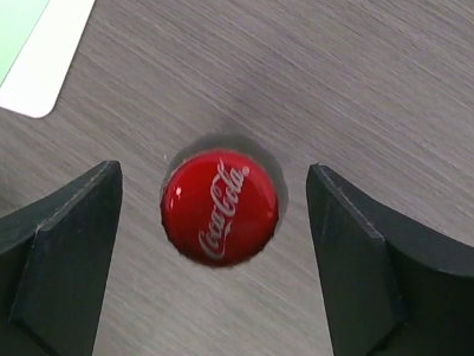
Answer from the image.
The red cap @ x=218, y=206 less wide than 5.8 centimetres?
Yes
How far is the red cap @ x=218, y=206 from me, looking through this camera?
10.3 centimetres
